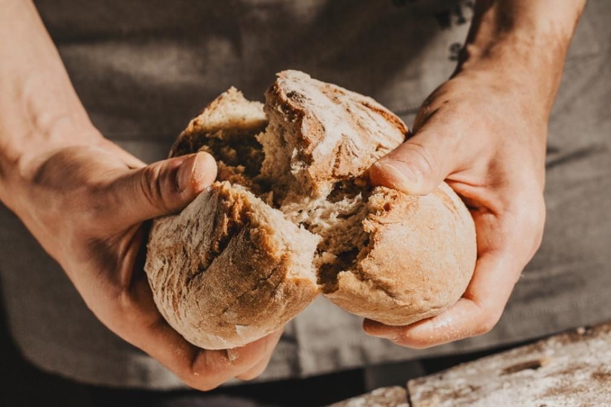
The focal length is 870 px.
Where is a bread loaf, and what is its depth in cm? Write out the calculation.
Pixel: (303, 220)
Endpoints: (152, 227), (467, 212)
Size in pixels = √((467 - 152)² + (227 - 212)²) = 315 px
Actual size ≈ 17.0 cm
Distance from the camera = focal length · actual size / size in pixels = 870 · 17.0 / 315 = 47.0 cm
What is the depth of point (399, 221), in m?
0.45
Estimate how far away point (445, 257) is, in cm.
47.4
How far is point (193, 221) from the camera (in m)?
0.47
